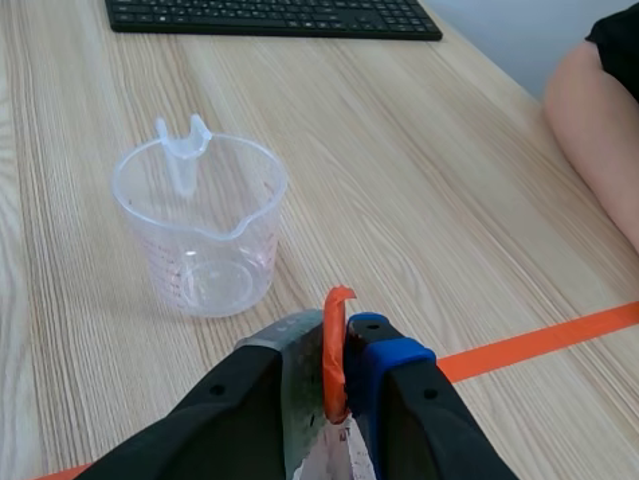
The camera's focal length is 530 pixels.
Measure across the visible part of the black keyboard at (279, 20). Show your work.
Physical size ≈ 41.1 cm
Edge pixels: (109, 20), (431, 20)
Size in pixels = 431 − 109 = 322 px
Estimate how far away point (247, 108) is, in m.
0.517
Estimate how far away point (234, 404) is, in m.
0.085
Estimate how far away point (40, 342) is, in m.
0.305
